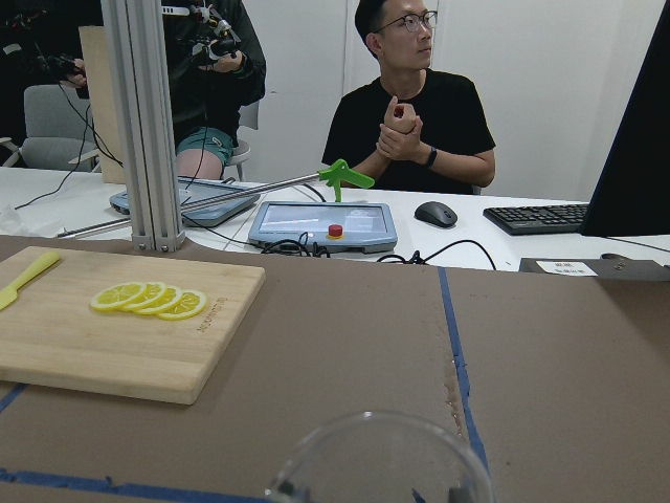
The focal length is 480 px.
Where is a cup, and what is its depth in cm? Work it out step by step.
Position in the image: (380, 456)
Endpoints: (290, 456), (476, 456)
Size in the image = 476 − 290 = 186 px
Real size ≈ 14.4 cm
Depth = focal length × real size / size in the image = 480 × 14.4 / 186 = 37.2 cm
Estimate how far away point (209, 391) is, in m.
0.43
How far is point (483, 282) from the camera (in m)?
0.64
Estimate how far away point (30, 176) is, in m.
1.36
